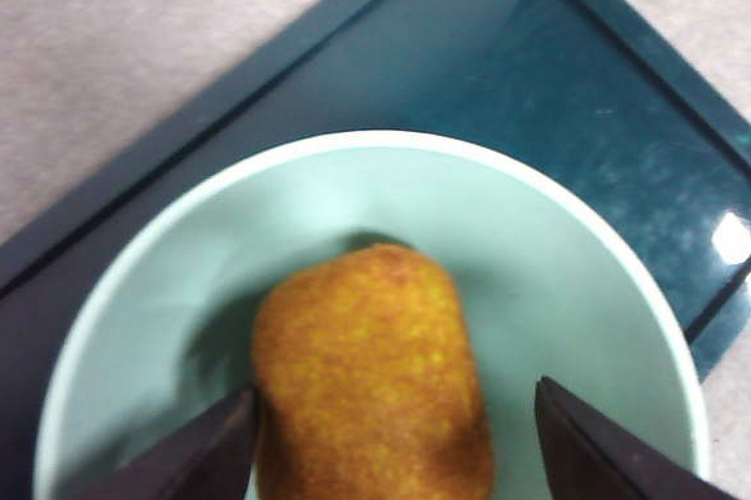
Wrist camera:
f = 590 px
1. Does the bowl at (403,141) lie closer than 1 inch to the tips of the claw?
No
2. How far sideways must you move the gripper to be aligned with the brown fuzzy fruit?
Left 0.3 inches
3. Camera-to-brown fuzzy fruit range?
~4.6 inches
